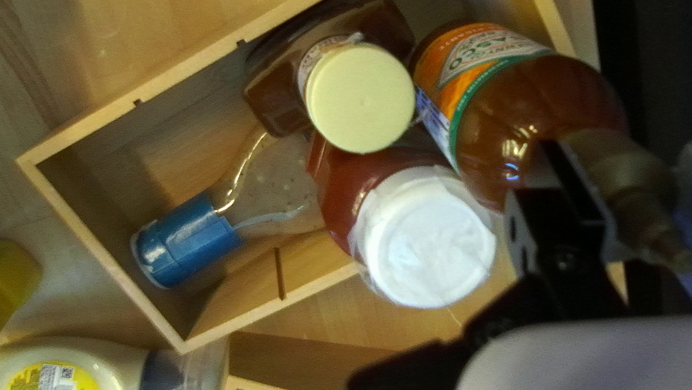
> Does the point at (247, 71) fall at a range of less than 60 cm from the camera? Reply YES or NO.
YES.
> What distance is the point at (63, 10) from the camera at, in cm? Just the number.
37.3
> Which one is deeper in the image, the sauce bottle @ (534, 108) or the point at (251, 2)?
point at (251, 2)
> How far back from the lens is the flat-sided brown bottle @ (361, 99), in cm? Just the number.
20.0
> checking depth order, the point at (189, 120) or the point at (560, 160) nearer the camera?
point at (560, 160)
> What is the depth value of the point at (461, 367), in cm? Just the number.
9.6
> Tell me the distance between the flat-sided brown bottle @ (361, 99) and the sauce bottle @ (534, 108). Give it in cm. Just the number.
5.4
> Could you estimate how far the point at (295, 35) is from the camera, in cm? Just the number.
30.0
